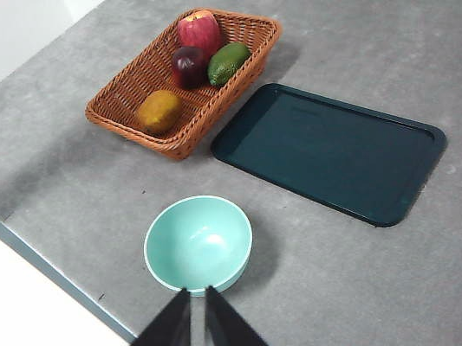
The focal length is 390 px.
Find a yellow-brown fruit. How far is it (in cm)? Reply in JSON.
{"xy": [158, 111], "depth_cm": 55.7}
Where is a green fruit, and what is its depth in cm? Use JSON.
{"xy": [227, 62], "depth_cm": 57.7}
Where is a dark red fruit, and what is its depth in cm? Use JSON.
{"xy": [189, 65], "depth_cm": 59.3}
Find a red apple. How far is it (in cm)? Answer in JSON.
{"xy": [200, 30], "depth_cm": 61.6}
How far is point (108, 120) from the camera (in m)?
0.555
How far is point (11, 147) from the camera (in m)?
0.672
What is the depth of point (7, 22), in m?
1.332
